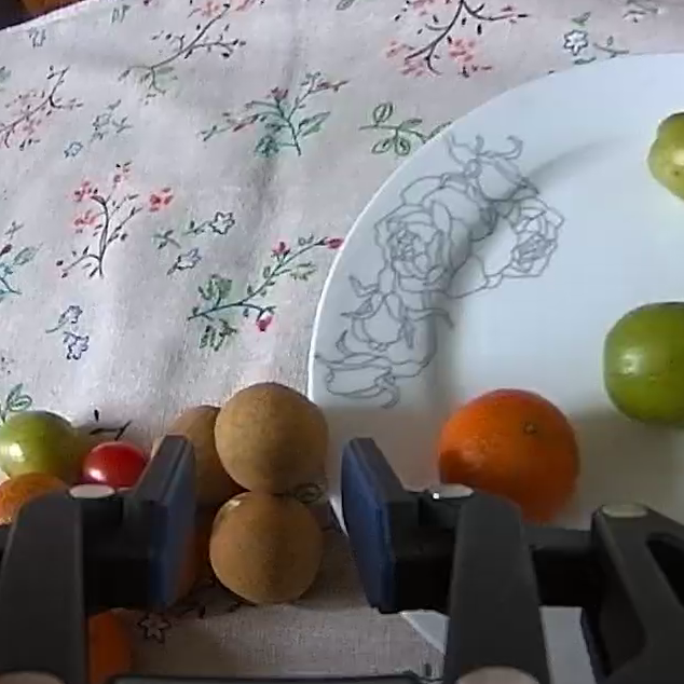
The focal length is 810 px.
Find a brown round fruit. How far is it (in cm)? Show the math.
Position in the image: (273, 436)
Endpoints: (215, 438), (327, 438)
Apparent size = 327 - 215 = 112 px
True size ~ 2.6 cm
Distance = focal length * true size / apparent size = 810 * 2.6 / 112 = 18.8 cm
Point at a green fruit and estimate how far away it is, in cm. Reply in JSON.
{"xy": [669, 363], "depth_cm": 16.3}
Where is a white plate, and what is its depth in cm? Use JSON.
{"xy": [489, 265], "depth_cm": 22.6}
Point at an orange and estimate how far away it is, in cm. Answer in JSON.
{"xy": [507, 440], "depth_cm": 16.4}
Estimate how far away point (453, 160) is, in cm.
24.4
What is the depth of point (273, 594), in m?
0.177
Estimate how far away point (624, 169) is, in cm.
22.7
